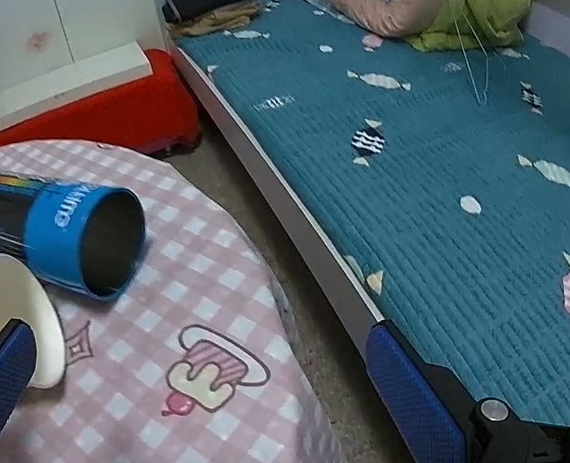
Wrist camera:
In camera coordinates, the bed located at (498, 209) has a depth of 66.4 centimeters.
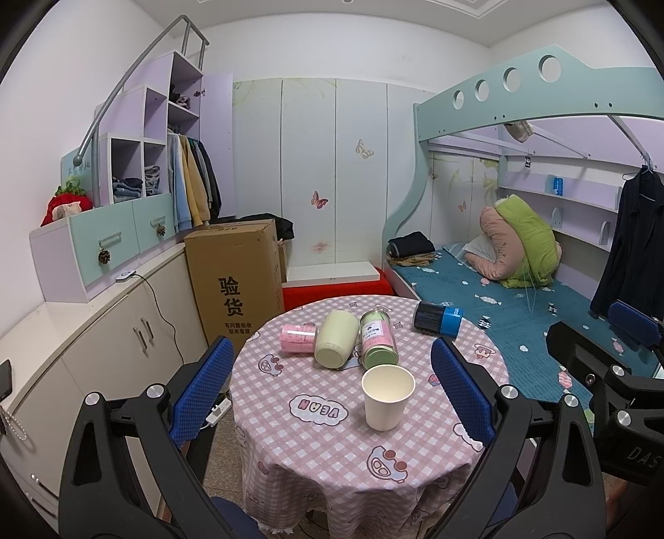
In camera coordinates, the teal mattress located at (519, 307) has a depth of 113.0 centimeters.
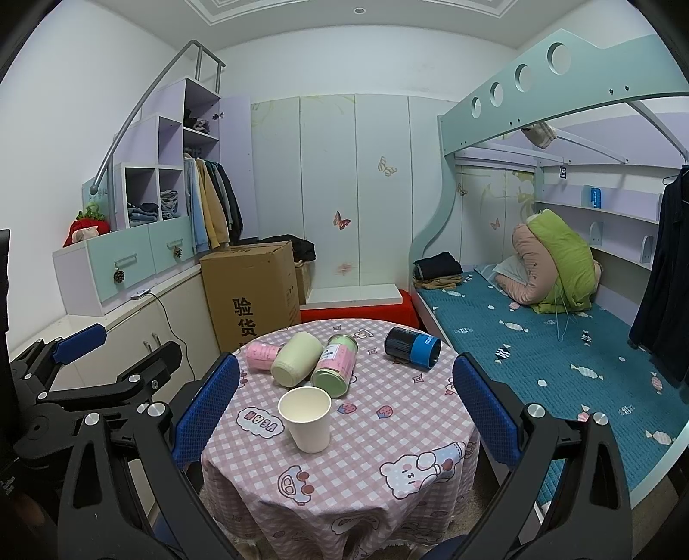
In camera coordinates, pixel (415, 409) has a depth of 41.8 centimeters.
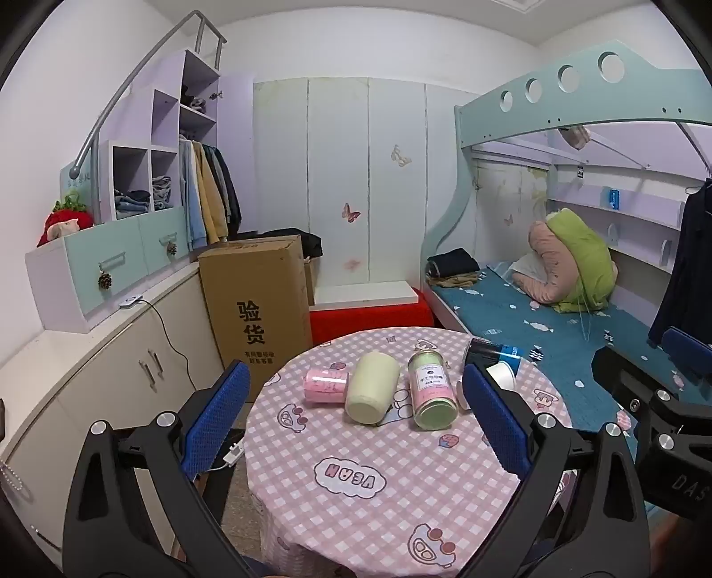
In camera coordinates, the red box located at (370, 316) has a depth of 163.0 centimeters.
